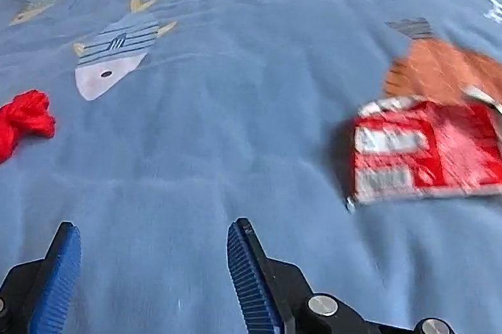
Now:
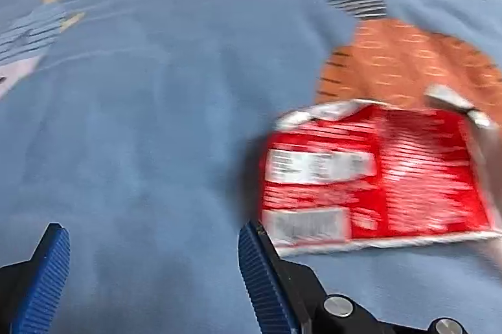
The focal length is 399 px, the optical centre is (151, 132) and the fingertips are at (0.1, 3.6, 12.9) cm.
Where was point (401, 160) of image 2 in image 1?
[447, 139]
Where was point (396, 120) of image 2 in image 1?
[442, 111]
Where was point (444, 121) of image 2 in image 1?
[477, 113]
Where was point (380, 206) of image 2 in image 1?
[435, 168]
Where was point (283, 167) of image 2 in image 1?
[366, 141]
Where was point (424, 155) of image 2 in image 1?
[463, 135]
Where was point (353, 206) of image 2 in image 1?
[416, 168]
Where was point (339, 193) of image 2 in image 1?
[406, 160]
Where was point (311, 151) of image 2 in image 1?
[384, 130]
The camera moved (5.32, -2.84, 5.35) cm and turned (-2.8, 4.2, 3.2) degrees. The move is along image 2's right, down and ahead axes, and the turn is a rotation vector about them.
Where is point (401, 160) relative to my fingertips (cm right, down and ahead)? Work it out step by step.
Match in image 1: (447, 139)
Lens distortion: too large to triangulate
Depth ≈ 15.2 cm
Right of the camera ≈ 11.2 cm
Down from the camera ≈ 1.3 cm
Offset = (right, down, depth) - fingertips = (11.2, 1.3, 15.2) - (0.1, 3.6, 12.9) = (11.1, -2.3, 2.3) cm
If I closed now, would that point be between the fingertips? no
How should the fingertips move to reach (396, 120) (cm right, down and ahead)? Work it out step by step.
Match in image 1: (442, 111)
Lens distortion: too large to triangulate
Depth ≈ 16.5 cm
Right of the camera ≈ 11.8 cm
Down from the camera ≈ -0.6 cm
Offset = (right, down, depth) - fingertips = (11.8, -0.6, 16.5) - (0.1, 3.6, 12.9) = (11.7, -4.2, 3.6) cm
If I closed now, would that point be between the fingertips? no
